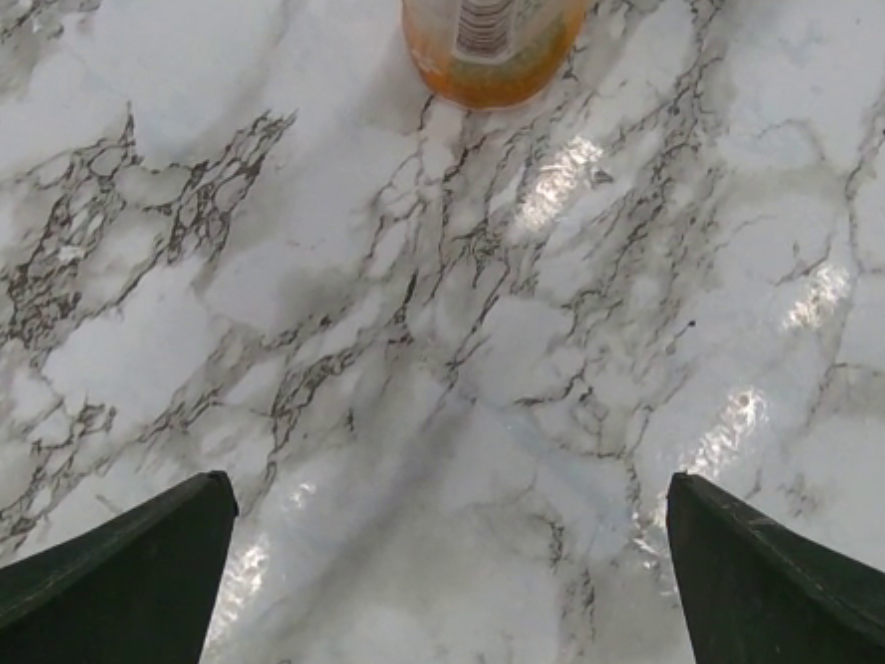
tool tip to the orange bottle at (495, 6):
14.9 cm.
